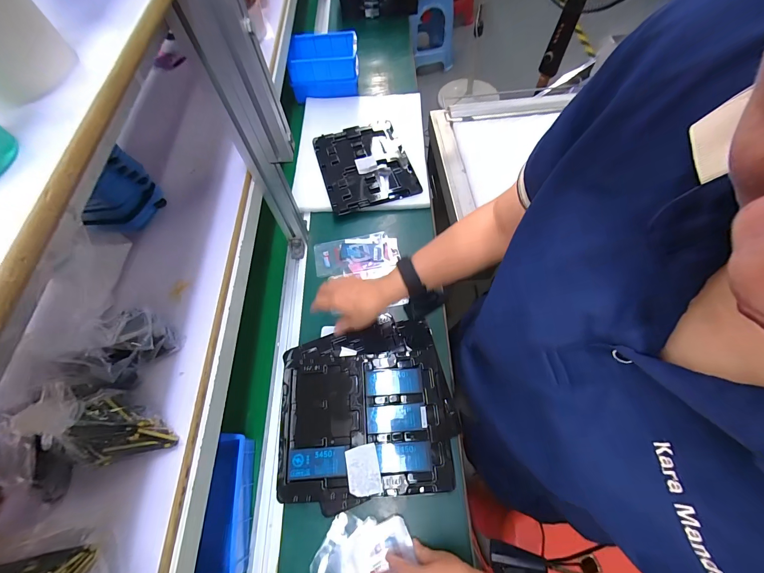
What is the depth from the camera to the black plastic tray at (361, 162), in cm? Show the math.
Edge pixels: (322, 179), (406, 154)
True size across the view ≈ 23.1 cm
Size in the image = sqrt((406 - 322)^2 + (179 - 154)^2) = 88 px
Focal length ≈ 330 px
Distance = focal length * true size / size in the image = 330 * 23.1 / 88 = 86.6 cm
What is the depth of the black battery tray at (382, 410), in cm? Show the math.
Edge pixels: (385, 314), (385, 496)
True size across the view ≈ 32.0 cm
Size in the image = 496 - 314 = 182 px
Distance = focal length * true size / size in the image = 330 * 32.0 / 182 = 58.0 cm
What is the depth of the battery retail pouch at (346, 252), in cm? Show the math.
Edge pixels: (314, 262), (383, 249)
True size across the view ≈ 16.0 cm
Size in the image = sqrt((383 - 314)^2 + (262 - 249)^2) = 70 px
Distance = focal length * true size / size in the image = 330 * 16.0 / 70 = 75.4 cm
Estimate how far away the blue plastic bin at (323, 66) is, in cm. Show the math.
Edge pixels: (323, 33), (323, 98)
True size across the view ≈ 19.5 cm
Size in the image = 98 - 33 = 65 px
Distance = focal length * true size / size in the image = 330 * 19.5 / 65 = 99.0 cm
